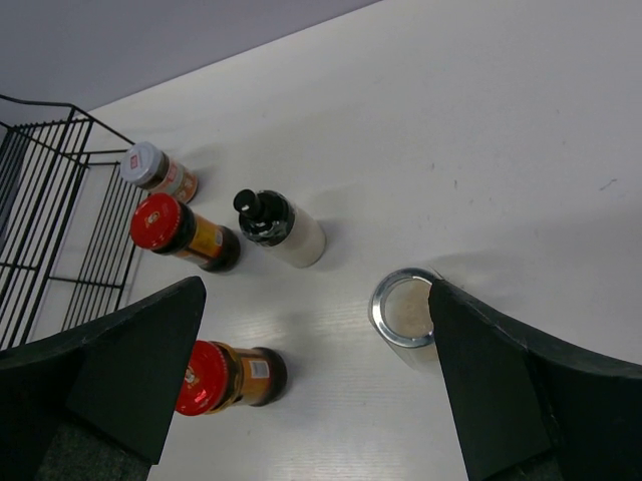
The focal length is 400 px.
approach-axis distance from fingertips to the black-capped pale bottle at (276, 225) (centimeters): 18.6
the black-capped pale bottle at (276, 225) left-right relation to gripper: left
